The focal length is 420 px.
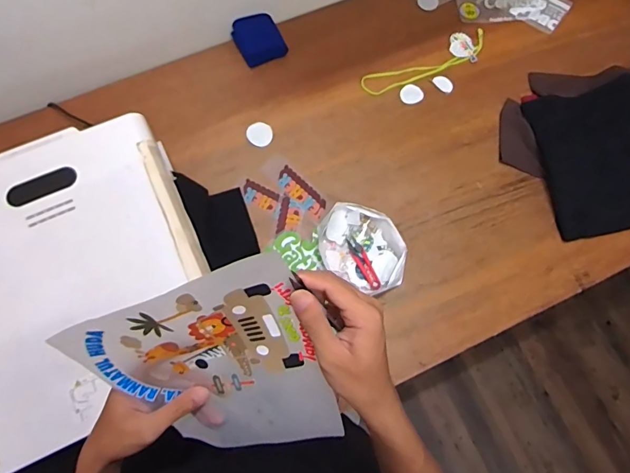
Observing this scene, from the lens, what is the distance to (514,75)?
1.06 meters

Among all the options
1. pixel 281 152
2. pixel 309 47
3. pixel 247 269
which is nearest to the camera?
pixel 247 269

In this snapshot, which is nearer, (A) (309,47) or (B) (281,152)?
(B) (281,152)

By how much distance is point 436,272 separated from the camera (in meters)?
0.88

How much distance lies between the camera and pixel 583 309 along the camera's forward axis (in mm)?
1643

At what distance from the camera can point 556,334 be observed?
1.62 meters

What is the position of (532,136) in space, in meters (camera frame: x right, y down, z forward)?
(0.509, -0.235, 1.005)

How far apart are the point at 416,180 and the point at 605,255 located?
422 mm

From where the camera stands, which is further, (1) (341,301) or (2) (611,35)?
(2) (611,35)

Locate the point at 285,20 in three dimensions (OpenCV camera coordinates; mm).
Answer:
(-78, -555, 1080)

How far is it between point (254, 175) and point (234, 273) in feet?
2.17

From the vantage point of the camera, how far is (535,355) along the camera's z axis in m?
1.61

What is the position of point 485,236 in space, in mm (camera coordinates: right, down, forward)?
(367, 1, 922)

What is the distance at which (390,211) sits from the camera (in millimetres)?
932

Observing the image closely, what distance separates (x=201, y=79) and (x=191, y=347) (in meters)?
0.83

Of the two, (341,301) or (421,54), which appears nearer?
(341,301)

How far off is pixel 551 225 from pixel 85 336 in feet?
3.03

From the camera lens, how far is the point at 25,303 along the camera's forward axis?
654 mm

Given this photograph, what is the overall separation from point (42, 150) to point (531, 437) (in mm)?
1752

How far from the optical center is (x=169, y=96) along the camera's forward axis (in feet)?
3.26

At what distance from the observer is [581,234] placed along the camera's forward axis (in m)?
0.92

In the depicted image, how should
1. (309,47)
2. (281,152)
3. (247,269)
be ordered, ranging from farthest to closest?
(309,47)
(281,152)
(247,269)

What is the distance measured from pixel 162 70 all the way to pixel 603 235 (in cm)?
107.6
